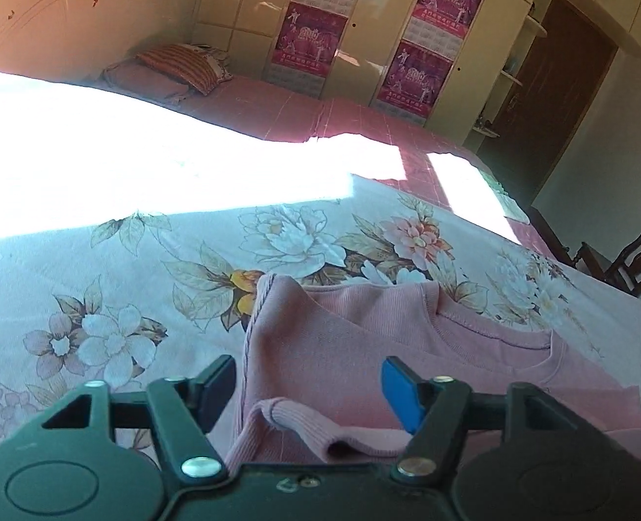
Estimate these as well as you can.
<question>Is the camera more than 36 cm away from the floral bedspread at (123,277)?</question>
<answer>Nope.</answer>
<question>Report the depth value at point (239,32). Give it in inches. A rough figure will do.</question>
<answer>Roughly 79 in.</answer>
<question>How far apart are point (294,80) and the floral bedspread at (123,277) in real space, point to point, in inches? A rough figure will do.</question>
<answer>Roughly 91 in.</answer>
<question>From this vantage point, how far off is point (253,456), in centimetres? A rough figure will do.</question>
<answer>Roughly 17 cm.</answer>
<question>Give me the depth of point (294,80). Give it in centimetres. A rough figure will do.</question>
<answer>Roughly 222 cm.</answer>
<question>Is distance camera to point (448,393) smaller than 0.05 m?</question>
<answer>Nope.</answer>
